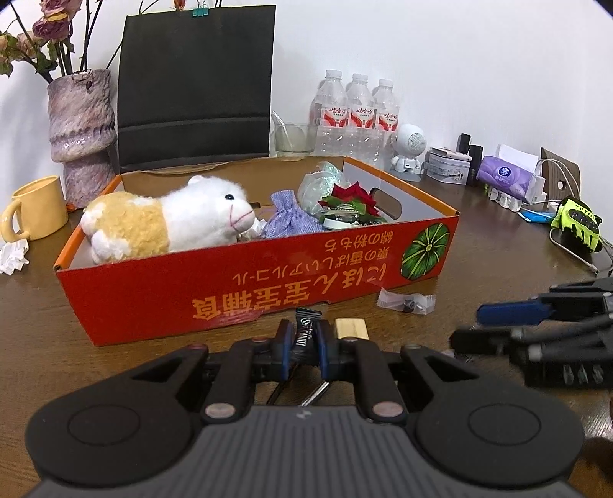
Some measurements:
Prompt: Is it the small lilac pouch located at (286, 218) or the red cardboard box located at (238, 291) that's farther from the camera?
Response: The small lilac pouch

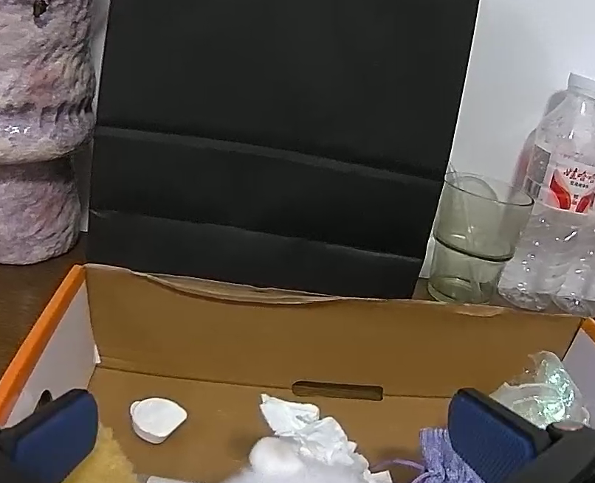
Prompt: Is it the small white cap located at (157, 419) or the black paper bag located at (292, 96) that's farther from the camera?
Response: The black paper bag

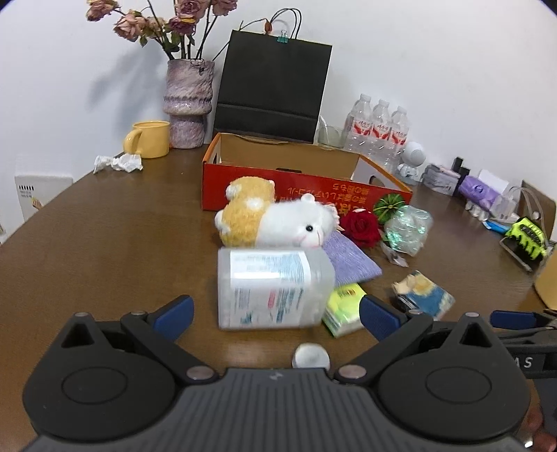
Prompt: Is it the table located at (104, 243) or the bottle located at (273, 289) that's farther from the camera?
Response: The table

